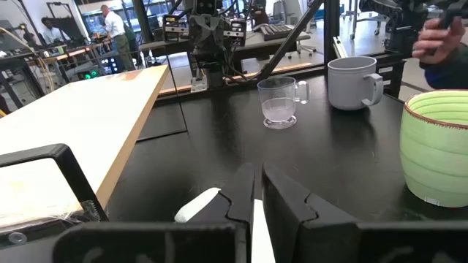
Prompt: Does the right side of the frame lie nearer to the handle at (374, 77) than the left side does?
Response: Yes

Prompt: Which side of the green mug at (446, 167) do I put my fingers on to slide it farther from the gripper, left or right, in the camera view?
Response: Left

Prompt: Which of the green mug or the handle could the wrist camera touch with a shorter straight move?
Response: The green mug

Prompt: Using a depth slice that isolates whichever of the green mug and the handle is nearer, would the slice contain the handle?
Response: No

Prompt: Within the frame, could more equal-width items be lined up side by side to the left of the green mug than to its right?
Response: Yes

